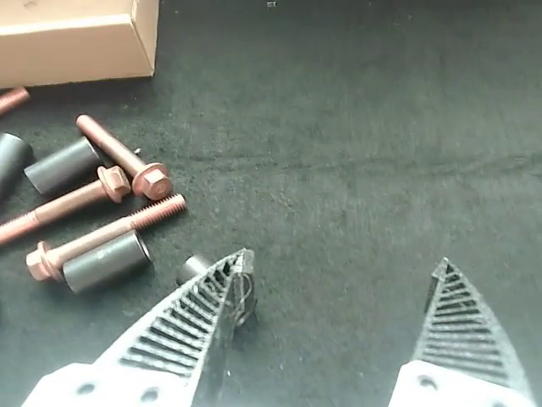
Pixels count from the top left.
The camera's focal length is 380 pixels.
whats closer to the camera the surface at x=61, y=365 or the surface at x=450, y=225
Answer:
surface at x=61, y=365
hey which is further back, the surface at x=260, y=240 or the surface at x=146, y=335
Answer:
surface at x=260, y=240
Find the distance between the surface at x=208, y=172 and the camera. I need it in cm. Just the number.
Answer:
21.9
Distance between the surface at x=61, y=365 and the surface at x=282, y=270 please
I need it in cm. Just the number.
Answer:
10.9
